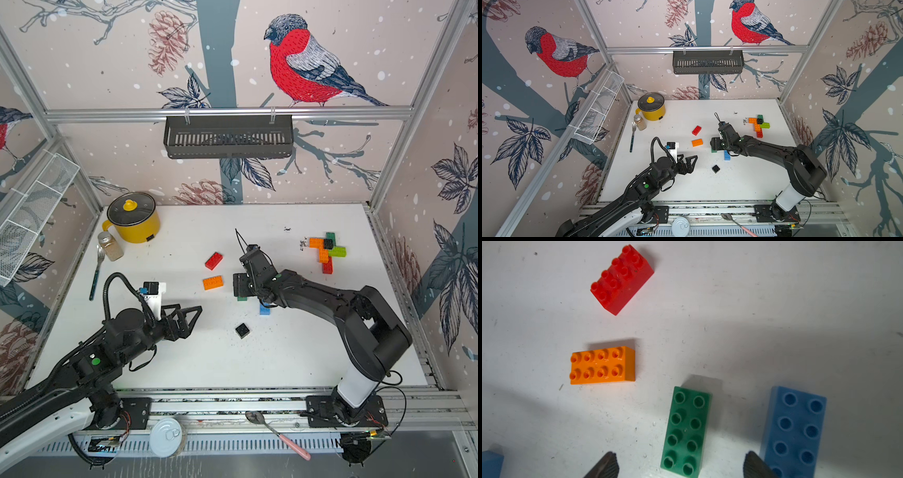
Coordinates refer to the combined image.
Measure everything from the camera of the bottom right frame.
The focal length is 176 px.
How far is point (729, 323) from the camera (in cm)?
16.6
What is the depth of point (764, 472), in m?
0.076
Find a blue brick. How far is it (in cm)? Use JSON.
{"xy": [794, 439], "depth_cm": 12.4}
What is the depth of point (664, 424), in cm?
16.9
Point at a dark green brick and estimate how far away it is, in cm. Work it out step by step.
Location: (686, 432)
Opposite edges: (666, 429), (705, 436)
Span in pixels = √((705 - 666)² + (436 - 429)²) = 40 px
Physical span ≈ 3.2 cm
Depth = focal length · physical span / span in pixels = 176 · 3.2 / 40 = 14.1 cm
